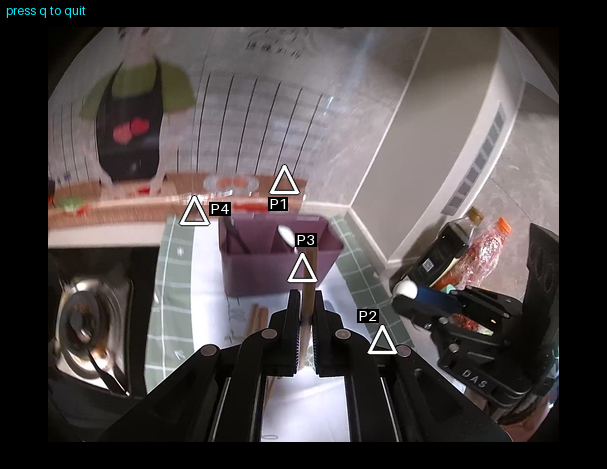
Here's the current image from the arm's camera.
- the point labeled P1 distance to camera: 40.8 cm
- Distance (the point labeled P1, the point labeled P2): 38.4 cm
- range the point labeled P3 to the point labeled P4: 26.5 cm
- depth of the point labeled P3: 29.7 cm
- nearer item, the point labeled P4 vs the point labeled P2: the point labeled P2
